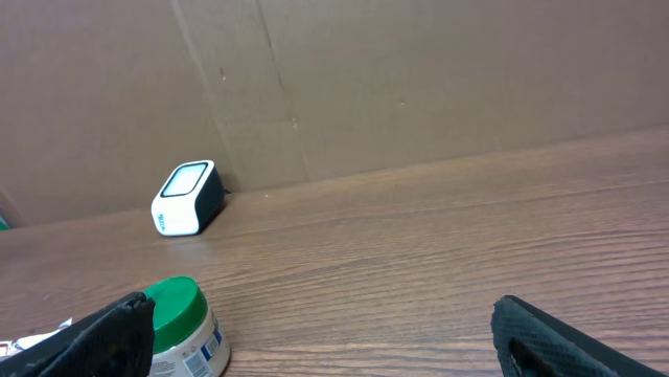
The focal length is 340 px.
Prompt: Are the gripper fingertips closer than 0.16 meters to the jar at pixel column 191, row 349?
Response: no

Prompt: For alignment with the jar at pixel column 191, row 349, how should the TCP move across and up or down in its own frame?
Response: left by 0.115 meters, down by 0.164 meters

